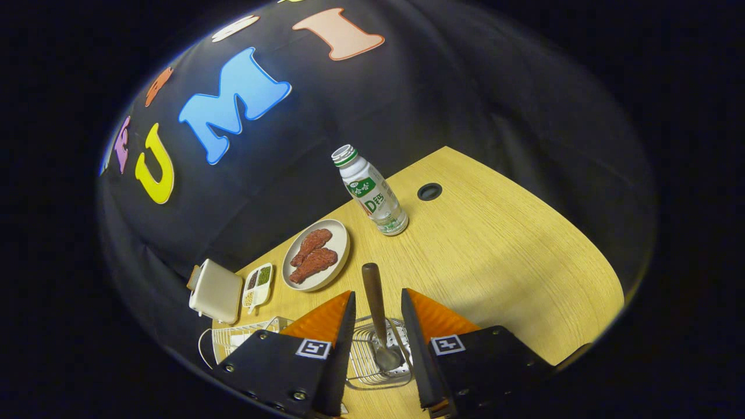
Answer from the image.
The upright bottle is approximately 6 cm in width.
